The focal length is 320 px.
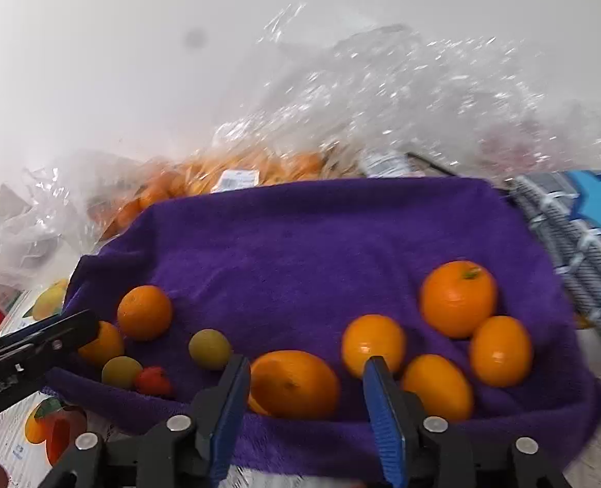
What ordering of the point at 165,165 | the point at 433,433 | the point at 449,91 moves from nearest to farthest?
the point at 433,433 < the point at 449,91 < the point at 165,165

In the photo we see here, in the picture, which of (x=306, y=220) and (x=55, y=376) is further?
(x=306, y=220)

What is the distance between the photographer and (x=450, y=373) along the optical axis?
11.6 centimetres

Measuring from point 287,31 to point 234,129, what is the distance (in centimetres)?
14.4

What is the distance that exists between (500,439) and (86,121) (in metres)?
0.63

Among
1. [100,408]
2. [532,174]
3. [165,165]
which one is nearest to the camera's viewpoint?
[100,408]

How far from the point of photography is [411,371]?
0.13 meters

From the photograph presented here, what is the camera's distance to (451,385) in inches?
4.36

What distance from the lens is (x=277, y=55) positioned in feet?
1.12

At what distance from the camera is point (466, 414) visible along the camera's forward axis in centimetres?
10.2

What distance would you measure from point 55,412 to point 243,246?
21.2 cm

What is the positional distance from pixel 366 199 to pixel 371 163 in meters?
0.05

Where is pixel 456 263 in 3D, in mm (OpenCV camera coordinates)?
(84, 9, 157)

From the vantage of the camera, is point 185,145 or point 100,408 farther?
point 185,145

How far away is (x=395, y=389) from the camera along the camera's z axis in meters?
0.09

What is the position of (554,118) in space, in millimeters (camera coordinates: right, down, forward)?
(297, -162, 265)

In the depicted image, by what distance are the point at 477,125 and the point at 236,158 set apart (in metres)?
0.28

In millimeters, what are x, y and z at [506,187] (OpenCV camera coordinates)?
(176, -55, 229)

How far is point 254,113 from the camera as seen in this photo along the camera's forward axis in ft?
1.22

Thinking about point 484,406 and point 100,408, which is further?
point 100,408

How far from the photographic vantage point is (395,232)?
241mm

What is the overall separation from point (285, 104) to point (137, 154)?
259 mm

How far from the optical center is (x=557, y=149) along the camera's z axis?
0.833 feet
